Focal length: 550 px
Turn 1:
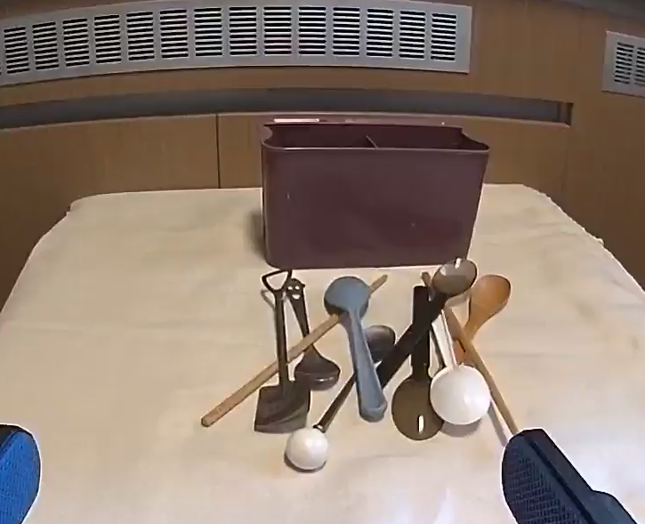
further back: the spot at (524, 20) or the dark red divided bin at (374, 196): The spot at (524, 20)
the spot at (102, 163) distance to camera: 592 mm
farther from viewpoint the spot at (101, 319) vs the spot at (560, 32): The spot at (560, 32)
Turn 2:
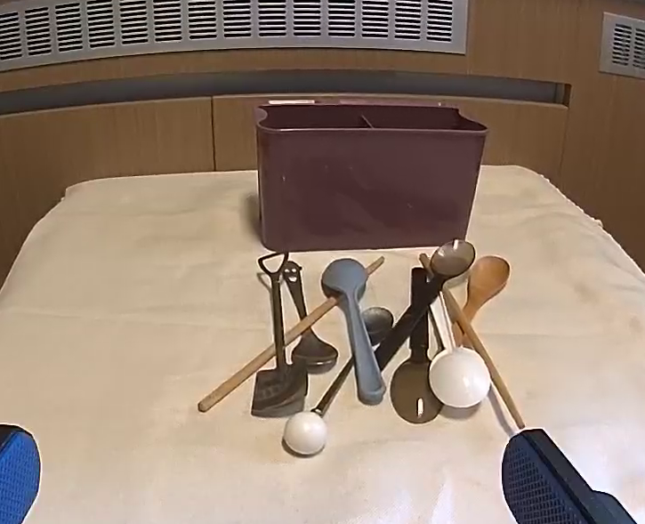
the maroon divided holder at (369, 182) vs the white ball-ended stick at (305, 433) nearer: The white ball-ended stick
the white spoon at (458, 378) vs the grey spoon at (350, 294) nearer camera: The white spoon
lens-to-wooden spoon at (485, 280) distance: 403 mm
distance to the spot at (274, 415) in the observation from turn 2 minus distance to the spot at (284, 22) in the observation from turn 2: -262 mm
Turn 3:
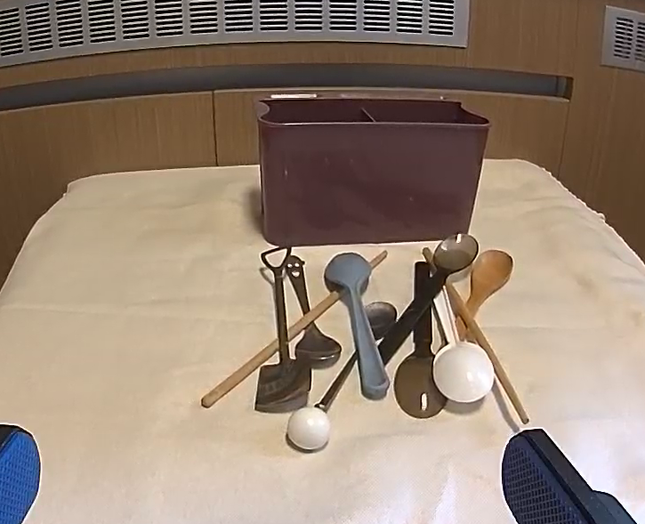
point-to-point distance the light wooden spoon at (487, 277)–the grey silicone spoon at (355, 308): 114 mm
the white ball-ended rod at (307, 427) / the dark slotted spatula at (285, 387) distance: 45 mm
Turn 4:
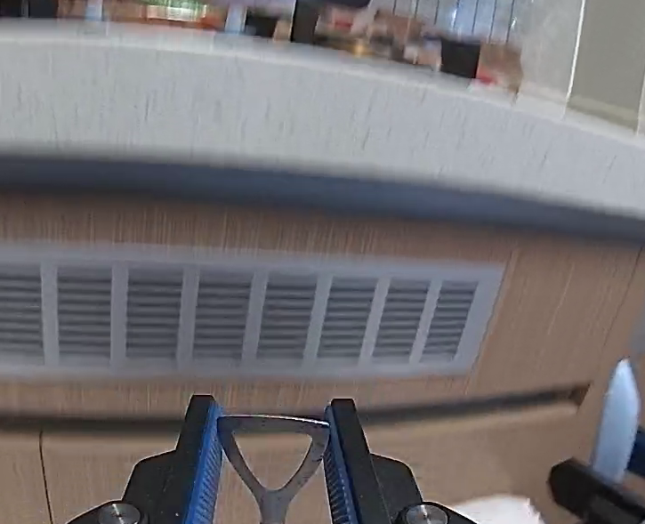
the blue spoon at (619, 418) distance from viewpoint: 167 mm
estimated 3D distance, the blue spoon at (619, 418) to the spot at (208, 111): 205 mm
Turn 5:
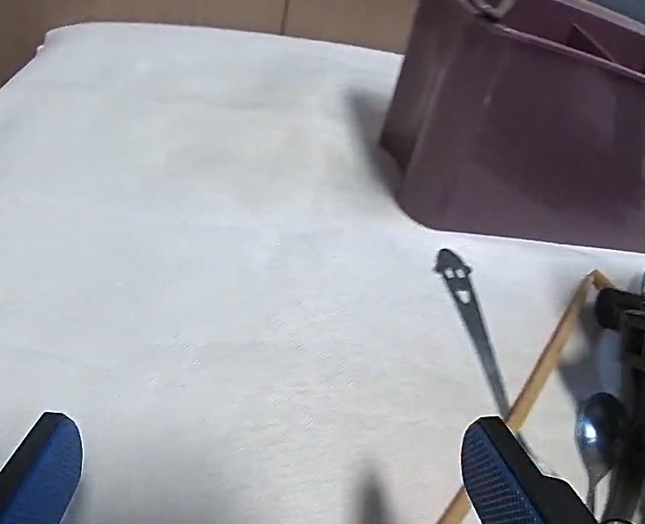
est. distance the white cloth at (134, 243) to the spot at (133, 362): 56 mm
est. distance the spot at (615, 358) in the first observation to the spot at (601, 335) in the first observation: 27 mm
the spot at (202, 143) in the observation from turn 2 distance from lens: 598 mm
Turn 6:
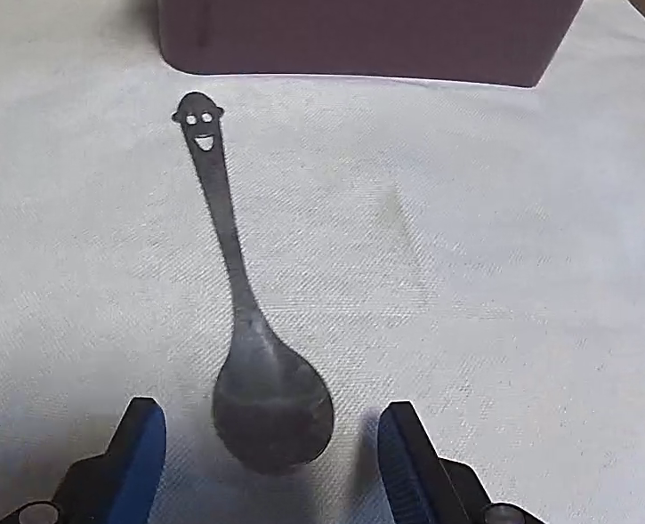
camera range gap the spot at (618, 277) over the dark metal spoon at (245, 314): 33 mm
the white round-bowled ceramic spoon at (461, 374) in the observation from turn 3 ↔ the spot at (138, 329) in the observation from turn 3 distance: 204 mm
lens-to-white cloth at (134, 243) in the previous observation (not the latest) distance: 209 mm
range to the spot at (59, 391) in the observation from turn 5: 158 mm
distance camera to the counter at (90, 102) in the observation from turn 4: 209 mm
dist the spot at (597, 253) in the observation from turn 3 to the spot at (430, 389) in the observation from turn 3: 229 mm
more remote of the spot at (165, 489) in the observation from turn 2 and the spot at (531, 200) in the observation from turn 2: The spot at (531, 200) in the observation from turn 2
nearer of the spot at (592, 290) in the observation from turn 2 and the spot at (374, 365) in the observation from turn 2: The spot at (374, 365) in the observation from turn 2
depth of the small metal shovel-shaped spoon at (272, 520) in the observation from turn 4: 119 mm
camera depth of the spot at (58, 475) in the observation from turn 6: 109 mm
